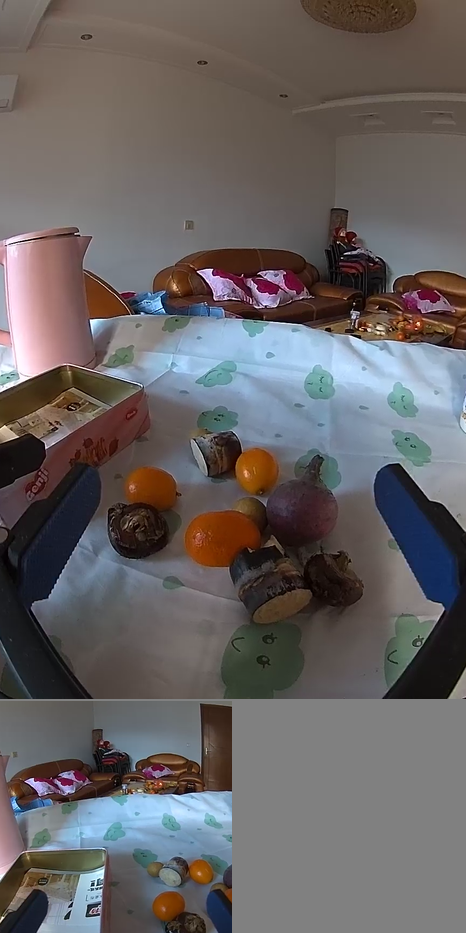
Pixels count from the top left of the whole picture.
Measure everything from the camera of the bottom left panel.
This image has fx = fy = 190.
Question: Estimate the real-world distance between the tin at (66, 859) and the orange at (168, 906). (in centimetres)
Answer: 18

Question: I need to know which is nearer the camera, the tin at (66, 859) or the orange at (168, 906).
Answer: orange

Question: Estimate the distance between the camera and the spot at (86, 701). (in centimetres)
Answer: 410

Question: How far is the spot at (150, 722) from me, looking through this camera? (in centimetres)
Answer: 407

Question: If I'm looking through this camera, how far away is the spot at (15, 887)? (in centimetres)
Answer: 26

